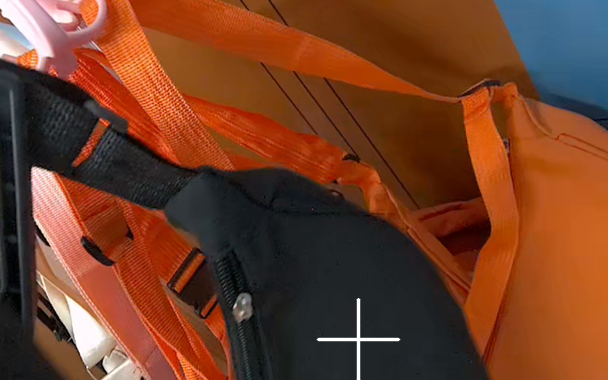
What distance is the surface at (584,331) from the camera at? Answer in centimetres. about 41.8 cm
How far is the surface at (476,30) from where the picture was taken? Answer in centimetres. about 43.4 cm
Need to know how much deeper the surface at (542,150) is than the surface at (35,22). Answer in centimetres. about 19.6 cm
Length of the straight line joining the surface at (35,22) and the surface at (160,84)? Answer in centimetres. about 6.1 cm
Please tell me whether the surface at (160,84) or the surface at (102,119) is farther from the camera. the surface at (160,84)
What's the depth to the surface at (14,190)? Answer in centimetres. about 15.2 cm
